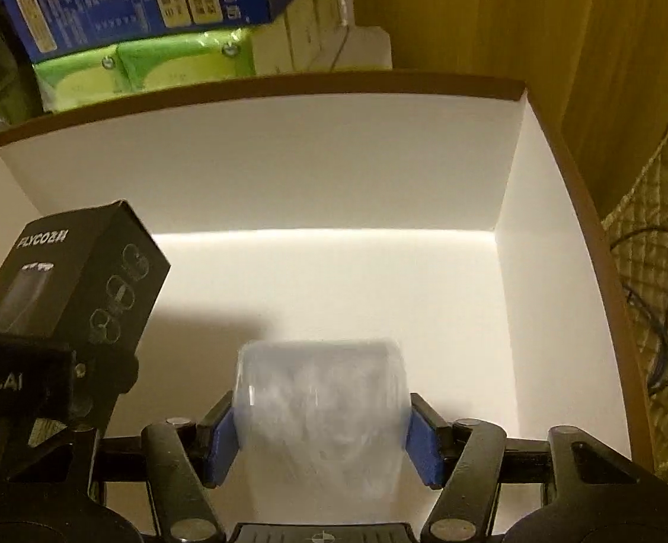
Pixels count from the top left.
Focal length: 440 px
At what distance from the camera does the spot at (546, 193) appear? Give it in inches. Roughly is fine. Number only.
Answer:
7
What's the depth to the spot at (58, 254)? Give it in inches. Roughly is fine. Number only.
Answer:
6
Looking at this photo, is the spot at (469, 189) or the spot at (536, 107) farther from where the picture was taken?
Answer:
spot at (469, 189)
